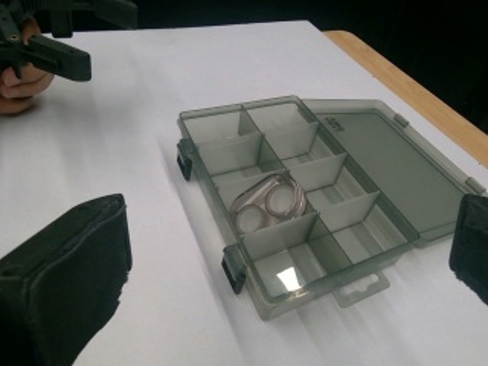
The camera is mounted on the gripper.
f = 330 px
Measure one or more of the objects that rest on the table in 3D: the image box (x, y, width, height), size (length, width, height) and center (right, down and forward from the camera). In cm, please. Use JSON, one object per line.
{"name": "gray plastic compartment box", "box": [177, 96, 309, 224], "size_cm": [28.6, 21.2, 4.4], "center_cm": [9.6, -0.9, 31.0]}

